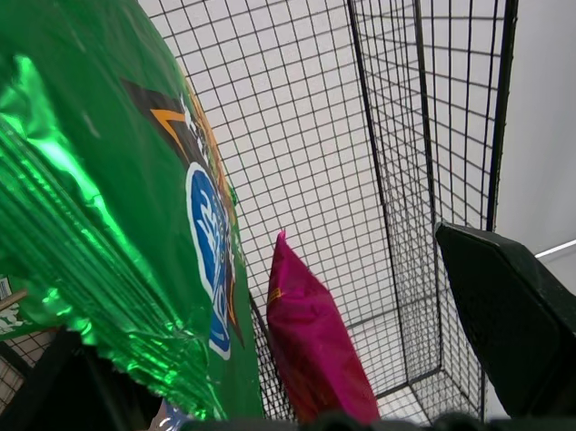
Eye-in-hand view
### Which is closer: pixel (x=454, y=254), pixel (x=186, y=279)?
pixel (x=186, y=279)

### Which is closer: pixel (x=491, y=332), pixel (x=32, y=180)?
pixel (x=32, y=180)

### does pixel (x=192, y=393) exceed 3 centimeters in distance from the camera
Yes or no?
yes

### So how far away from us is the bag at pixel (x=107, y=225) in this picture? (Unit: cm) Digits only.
5.7

